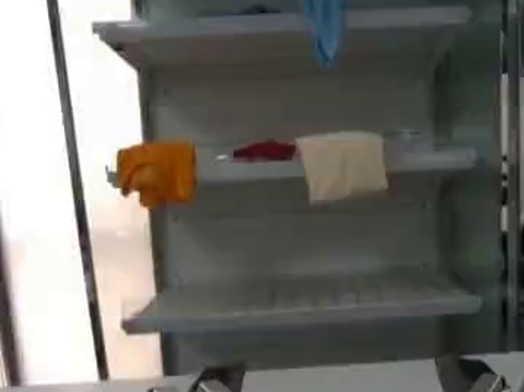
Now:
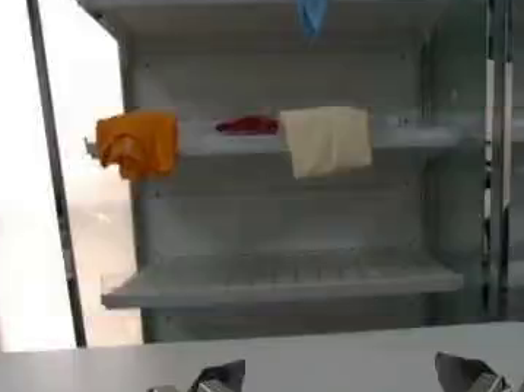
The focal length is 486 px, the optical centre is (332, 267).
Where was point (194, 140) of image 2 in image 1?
[212, 167]
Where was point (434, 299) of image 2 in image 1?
[451, 321]
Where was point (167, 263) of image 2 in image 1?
[186, 286]
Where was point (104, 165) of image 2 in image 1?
[124, 193]
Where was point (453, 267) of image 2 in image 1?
[471, 289]
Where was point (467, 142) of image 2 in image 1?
[483, 164]
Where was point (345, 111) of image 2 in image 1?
[360, 137]
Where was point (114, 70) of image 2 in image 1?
[134, 98]
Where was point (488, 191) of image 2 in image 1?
[504, 214]
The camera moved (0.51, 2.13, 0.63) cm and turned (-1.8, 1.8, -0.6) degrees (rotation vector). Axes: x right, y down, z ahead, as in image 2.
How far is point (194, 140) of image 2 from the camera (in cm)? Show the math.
In image 1: (212, 167)
Lens distortion: small
Without the rotation = (212, 167) rotated by (1.8, -1.8, 0.6) degrees = (196, 149)
Parallax in y = 149 - 140 = 9 px, too small to triangulate
Depth by eye ≈ 115.8 cm
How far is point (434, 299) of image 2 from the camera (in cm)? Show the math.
In image 1: (451, 321)
Lens distortion: small
Without the rotation = (451, 321) rotated by (1.8, -1.8, 0.6) degrees = (434, 306)
Parallax in y = 306 - 299 = 7 px, too small to triangulate
Depth by eye ≈ 154.1 cm
